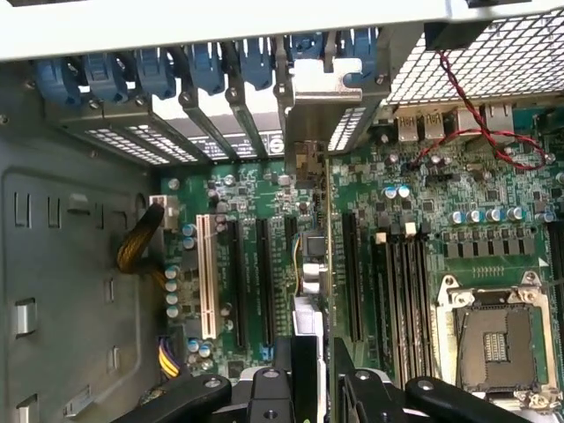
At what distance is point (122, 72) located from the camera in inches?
5.58

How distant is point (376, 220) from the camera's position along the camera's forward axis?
0.25 metres

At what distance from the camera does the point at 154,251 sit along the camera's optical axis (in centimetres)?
24.6

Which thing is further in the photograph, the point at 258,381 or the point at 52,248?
the point at 52,248

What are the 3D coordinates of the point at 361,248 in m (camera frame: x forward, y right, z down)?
(0.250, 0.058, 0.024)

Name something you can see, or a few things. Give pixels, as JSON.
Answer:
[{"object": "gpu", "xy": [328, 207]}]

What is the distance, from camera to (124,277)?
0.21 meters

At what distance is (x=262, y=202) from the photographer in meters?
0.26

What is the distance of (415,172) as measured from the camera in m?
0.25

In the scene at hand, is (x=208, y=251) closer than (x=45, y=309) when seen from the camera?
No

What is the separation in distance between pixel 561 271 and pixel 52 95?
317 mm

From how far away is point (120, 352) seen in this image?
0.663 feet

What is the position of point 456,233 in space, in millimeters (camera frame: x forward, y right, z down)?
(246, 125, 13)

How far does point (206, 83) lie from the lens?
13.8 centimetres

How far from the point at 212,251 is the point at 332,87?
16.2 cm

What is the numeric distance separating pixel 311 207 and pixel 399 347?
0.12 metres

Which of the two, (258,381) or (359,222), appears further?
(359,222)

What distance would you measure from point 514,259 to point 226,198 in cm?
21.0
